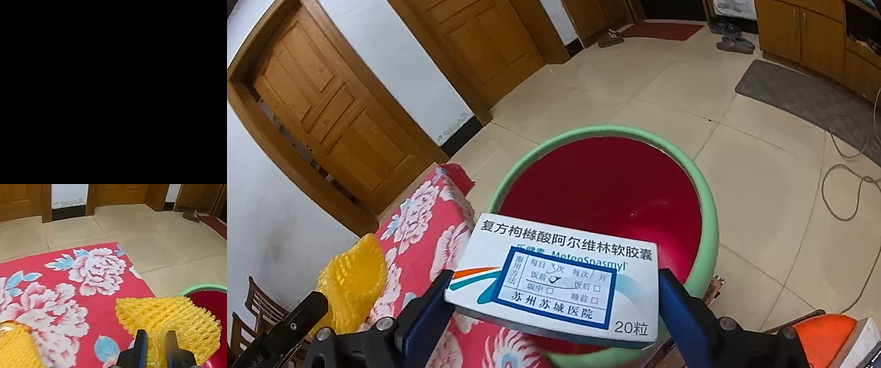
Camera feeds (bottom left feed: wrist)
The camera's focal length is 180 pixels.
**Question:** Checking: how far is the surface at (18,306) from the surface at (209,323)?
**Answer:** About 26.8 centimeters, straight-line.

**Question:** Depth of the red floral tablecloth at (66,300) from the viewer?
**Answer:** 28.1 centimeters or so.

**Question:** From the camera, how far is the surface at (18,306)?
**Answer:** 26.3 centimeters.

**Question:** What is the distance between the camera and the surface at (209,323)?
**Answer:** Around 13.1 centimeters.

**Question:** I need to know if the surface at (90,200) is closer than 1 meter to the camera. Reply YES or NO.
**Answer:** NO

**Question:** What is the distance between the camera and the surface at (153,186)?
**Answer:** Maybe 207.5 centimeters.

